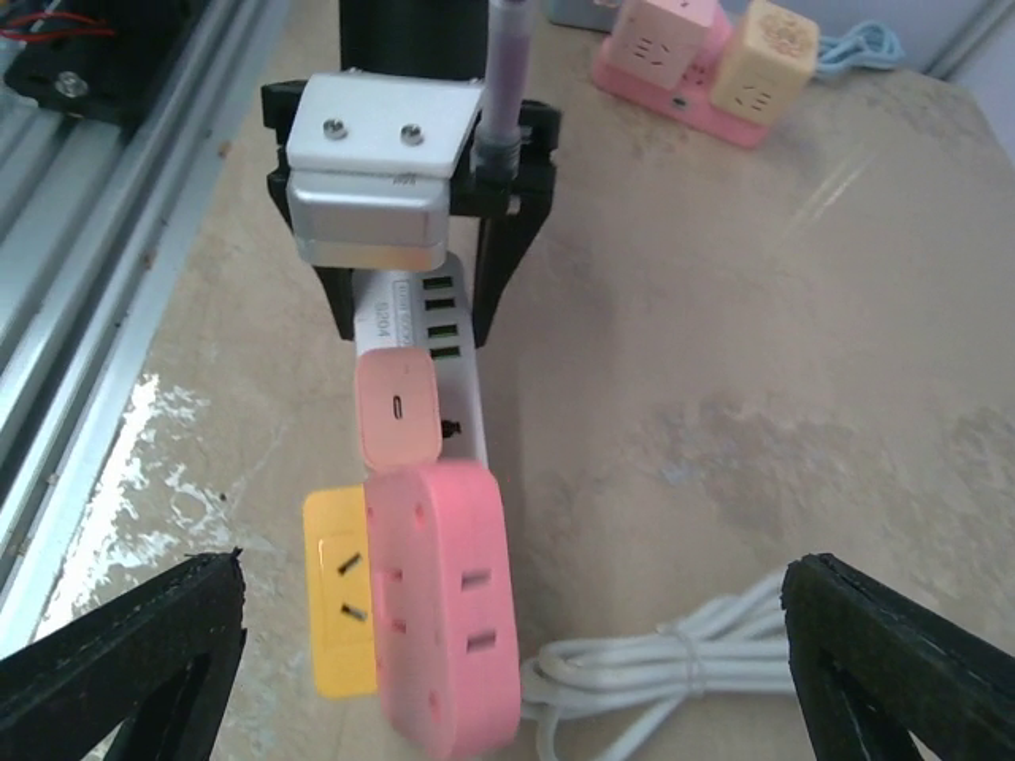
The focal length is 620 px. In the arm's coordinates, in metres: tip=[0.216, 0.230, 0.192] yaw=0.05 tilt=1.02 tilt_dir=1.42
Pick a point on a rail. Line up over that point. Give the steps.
Rail: pixel (95, 191)
Going straight down, the gripper lands at: (373, 685)
Gap right in the picture ≈ -0.176 m
Gap up in the picture ≈ 0.235 m
Picture right, in the arm's axes = (cos(yaw), sin(yaw)) = (cos(0.05), sin(0.05)) = (0.999, 0.050)
Picture up, in the arm's axes = (-sin(yaw), cos(yaw)) = (-0.050, 0.999)
Move = gap right × picture right + gap up × picture up = -0.176 × (0.999, 0.050) + 0.235 × (-0.050, 0.999) = (-0.188, 0.226) m
New position = tip + move = (0.216, 0.230) + (-0.188, 0.226) = (0.028, 0.456) m
Length of the move = √((-0.188)² + 0.226²) = 0.294 m
Lined up to begin with (within 0.02 m)? 0.294 ≥ 0.02, so no
